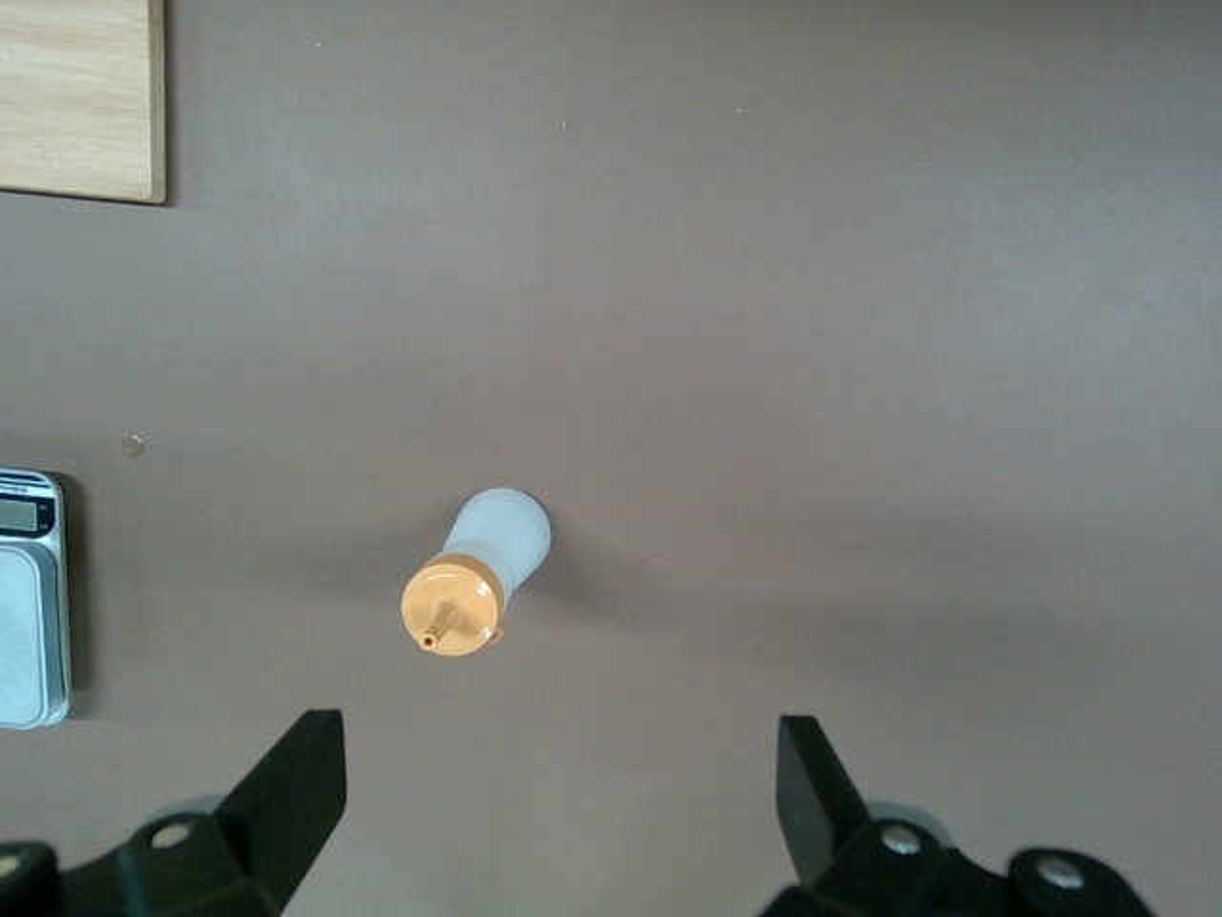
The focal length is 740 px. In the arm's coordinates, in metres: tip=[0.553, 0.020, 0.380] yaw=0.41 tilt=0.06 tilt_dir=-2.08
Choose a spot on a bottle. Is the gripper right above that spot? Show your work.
Bottle: pixel (499, 543)
Going straight down, the gripper lands at: (620, 464)
Offset right in the image ≈ -0.073 m
Offset up in the image ≈ -0.034 m
Image right, in the arm's axes = (cos(yaw), sin(yaw)) = (cos(0.41), sin(0.41)) = (0.917, 0.399)
Image up, in the arm's axes = (-sin(yaw), cos(yaw)) = (-0.399, 0.917)
Move = offset right × image right + offset up × image up = -0.073 × (0.917, 0.399) + (-0.034) × (-0.399, 0.917) = (-0.053, -0.060) m
Target = tip + move = (0.553, 0.020) + (-0.053, -0.060) = (0.500, -0.040) m
Length of the move = √((-0.053)² + (-0.060)²) = 0.080 m
Lined up (within 0.02 m)? 0.080 ≥ 0.02, so no
